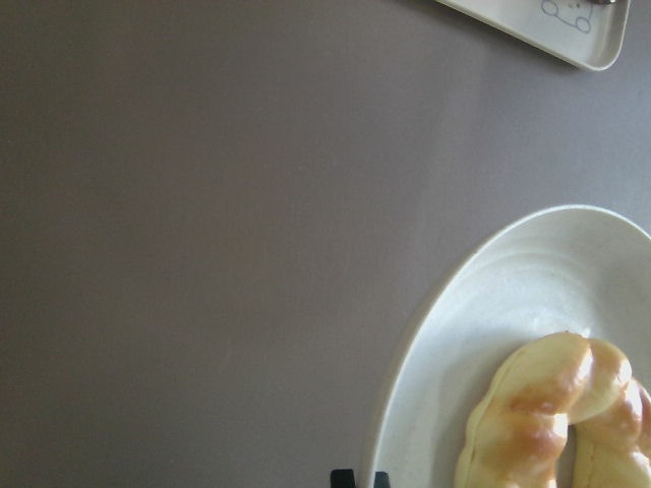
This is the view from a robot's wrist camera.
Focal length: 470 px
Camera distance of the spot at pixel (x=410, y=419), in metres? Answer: 0.149 m
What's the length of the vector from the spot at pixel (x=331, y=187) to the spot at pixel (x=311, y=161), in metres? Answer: 0.023 m
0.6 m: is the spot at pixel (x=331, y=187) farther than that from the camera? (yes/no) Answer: No
